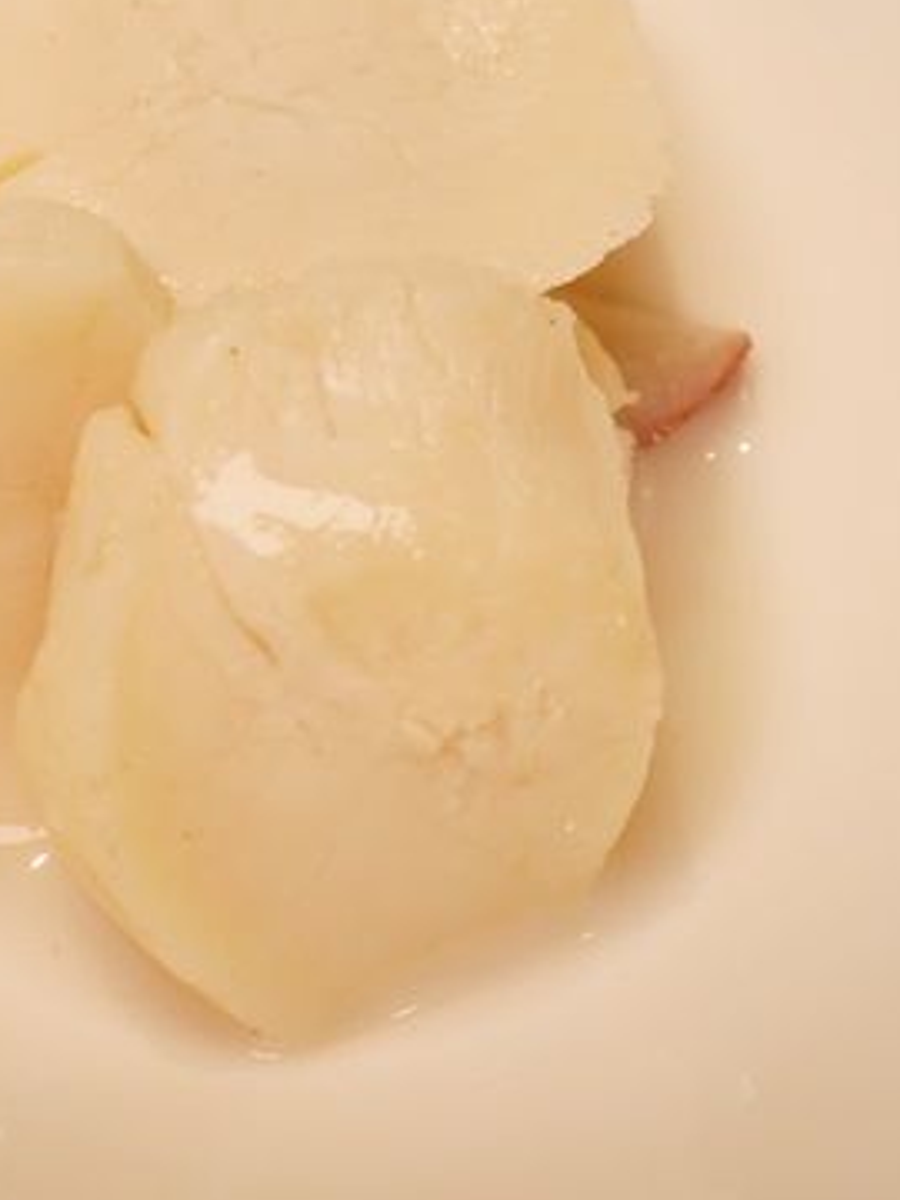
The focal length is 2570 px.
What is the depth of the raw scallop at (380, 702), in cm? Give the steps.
Opposite edges: (337, 268), (337, 1030)
Real size ≈ 5.2 cm
Size in the image = 1030 − 268 = 762 px
Depth = focal length × real size ÷ size in the image = 2570 × 5.2 ÷ 762 = 17.5 cm
